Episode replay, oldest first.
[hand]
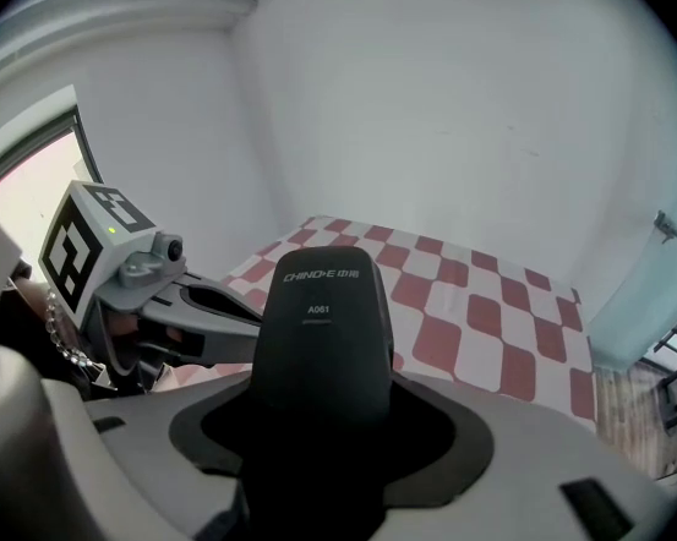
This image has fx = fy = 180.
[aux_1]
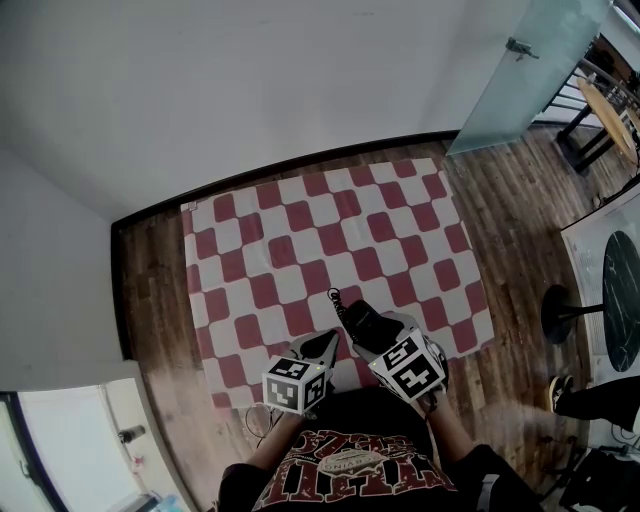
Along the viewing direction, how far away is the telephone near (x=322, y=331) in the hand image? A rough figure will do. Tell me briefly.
Approximately 9 centimetres.
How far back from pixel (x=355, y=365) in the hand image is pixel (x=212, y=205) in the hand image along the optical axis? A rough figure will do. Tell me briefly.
Roughly 101 centimetres farther from the camera.
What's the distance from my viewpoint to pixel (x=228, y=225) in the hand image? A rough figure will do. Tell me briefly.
The camera is 123 centimetres from pixel (x=228, y=225) in the hand image.
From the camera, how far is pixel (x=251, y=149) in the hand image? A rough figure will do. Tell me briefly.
119 centimetres from the camera.
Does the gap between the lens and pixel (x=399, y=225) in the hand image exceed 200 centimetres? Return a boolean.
false
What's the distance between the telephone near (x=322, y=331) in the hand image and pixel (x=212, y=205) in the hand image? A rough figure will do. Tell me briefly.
Just about 140 centimetres.
